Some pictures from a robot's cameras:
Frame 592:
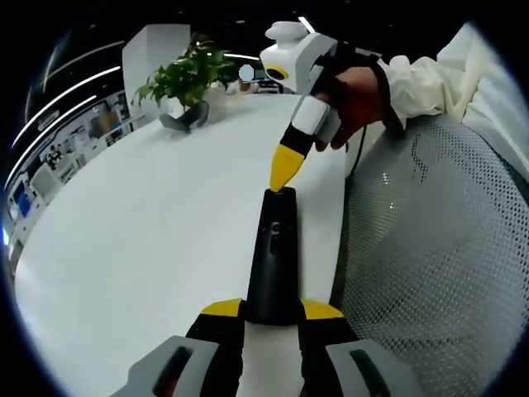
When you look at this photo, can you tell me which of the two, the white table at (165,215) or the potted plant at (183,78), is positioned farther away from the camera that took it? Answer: In this photo, of the white table at (165,215) and the potted plant at (183,78), the more distant one is the potted plant.
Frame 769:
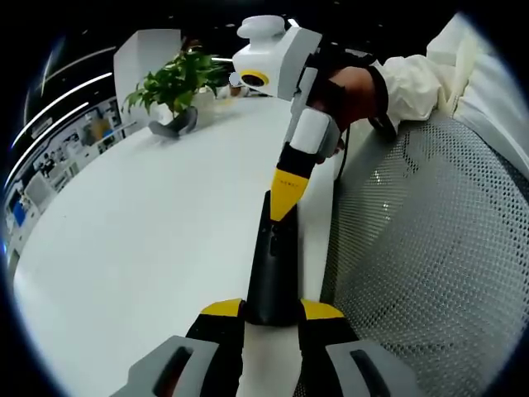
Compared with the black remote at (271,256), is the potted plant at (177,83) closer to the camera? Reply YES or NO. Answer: NO
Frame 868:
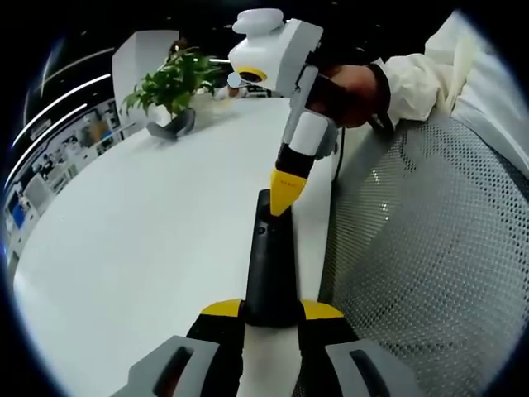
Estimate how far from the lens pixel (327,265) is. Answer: Measured from the camera, pixel (327,265) is 5.9 in away.
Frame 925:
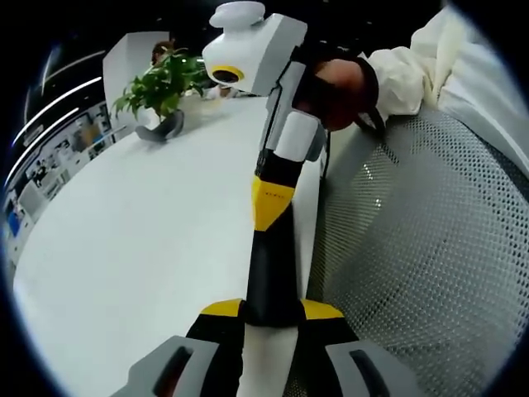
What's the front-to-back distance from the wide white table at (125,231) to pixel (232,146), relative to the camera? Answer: The distance from the camera to pixel (232,146) exceeds that to the wide white table at (125,231) by 7.1 in.
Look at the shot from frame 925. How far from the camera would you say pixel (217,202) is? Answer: The distance from the camera to pixel (217,202) comes out to 8.3 in.
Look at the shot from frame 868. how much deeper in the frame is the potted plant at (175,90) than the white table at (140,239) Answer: The additional distance from the camera to the potted plant at (175,90), beyond the white table at (140,239), is 8.9 in.
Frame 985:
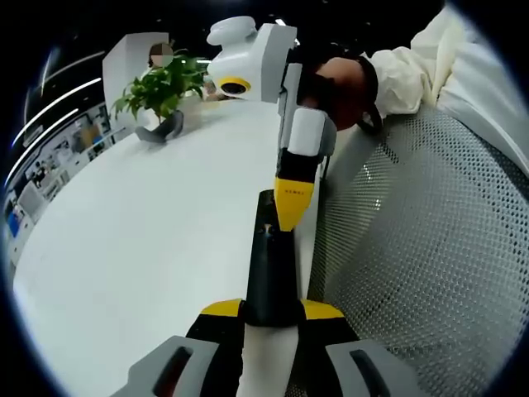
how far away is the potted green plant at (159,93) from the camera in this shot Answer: The depth at the potted green plant at (159,93) is 14.4 in.
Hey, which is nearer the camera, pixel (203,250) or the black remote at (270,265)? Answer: Between pixel (203,250) and the black remote at (270,265), the one that comes first in depth is the black remote at (270,265).
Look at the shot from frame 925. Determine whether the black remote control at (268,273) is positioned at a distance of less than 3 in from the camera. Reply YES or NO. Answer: NO
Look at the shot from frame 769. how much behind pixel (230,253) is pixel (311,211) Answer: The depth of pixel (311,211) minus the depth of pixel (230,253) comes out to 1.6 in.
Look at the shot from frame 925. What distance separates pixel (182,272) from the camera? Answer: Pixel (182,272) lies at roughly 5.5 in from the camera.
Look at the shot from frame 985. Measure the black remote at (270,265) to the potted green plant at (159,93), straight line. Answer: A string stretched from the black remote at (270,265) to the potted green plant at (159,93) would measure 23.9 in.
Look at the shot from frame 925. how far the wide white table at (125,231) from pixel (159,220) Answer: The distance of the wide white table at (125,231) from pixel (159,220) is about 2.4 in.
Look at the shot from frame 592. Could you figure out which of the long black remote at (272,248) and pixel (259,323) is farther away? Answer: Given the long black remote at (272,248) and pixel (259,323), the farther one from the lens is the long black remote at (272,248).
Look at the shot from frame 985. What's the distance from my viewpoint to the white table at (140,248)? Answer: The estimated depth of the white table at (140,248) from the camera is 6.2 in.
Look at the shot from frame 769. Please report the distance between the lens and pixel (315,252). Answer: The distance from the camera to pixel (315,252) is 6.2 in.
